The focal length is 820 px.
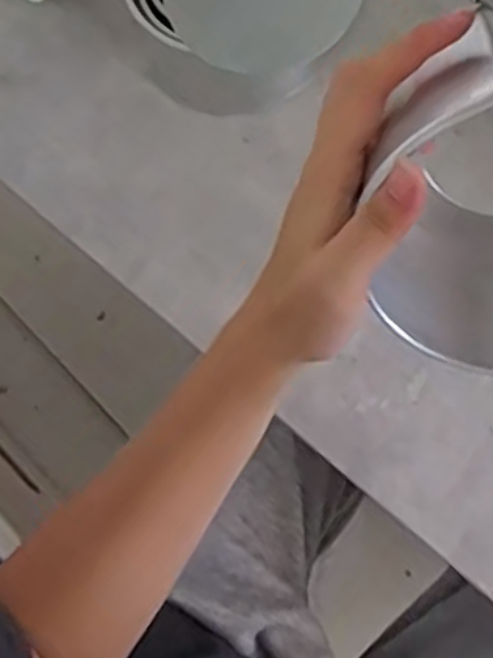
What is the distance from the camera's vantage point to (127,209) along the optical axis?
52.2 centimetres

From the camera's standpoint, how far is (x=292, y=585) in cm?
55.4

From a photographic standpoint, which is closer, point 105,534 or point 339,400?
point 105,534

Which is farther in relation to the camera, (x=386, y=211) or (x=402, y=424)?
(x=402, y=424)

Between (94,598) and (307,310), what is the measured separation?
0.538ft

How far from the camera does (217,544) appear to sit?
53.7cm

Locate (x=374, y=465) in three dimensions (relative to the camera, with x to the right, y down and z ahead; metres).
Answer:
(0.072, 0.073, 0.471)

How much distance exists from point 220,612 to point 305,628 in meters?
0.05

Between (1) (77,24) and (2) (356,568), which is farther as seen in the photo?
(2) (356,568)

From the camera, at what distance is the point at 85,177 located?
53.1 centimetres

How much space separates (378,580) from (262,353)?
1.788 feet

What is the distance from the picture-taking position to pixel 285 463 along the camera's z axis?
55.7 cm

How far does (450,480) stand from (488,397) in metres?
0.05

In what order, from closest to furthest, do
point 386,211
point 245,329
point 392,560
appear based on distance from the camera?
1. point 386,211
2. point 245,329
3. point 392,560

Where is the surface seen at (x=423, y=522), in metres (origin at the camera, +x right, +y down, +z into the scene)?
(0.096, 0.102, 0.462)

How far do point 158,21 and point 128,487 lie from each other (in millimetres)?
251

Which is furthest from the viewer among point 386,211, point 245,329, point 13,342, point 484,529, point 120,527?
point 13,342

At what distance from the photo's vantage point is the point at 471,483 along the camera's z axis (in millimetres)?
461

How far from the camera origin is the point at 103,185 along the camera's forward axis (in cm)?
53.0

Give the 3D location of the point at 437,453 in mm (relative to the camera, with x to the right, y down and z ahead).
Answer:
(107, 67, 467)

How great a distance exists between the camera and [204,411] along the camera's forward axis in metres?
0.34

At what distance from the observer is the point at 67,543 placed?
370 mm

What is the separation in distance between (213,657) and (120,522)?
163 mm
